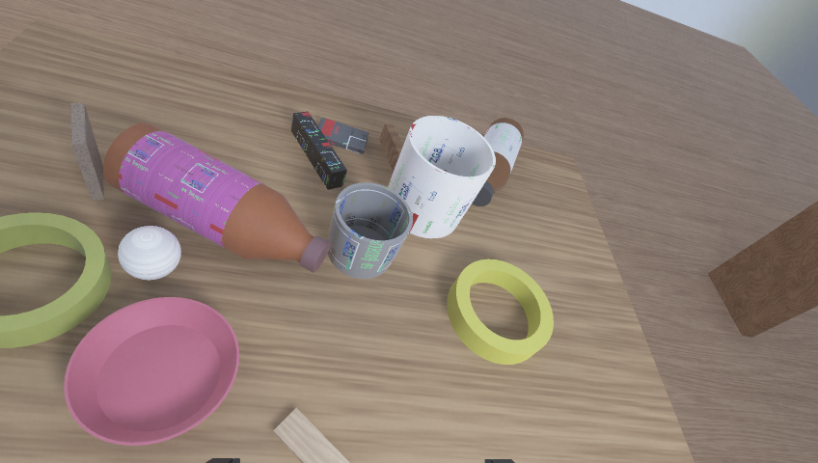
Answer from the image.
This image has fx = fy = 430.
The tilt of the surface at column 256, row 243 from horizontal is 71°.
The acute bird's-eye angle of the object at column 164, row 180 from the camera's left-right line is 22°.
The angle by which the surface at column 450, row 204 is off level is 89°.
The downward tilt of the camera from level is 47°.
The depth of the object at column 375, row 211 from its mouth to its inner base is 6 cm.
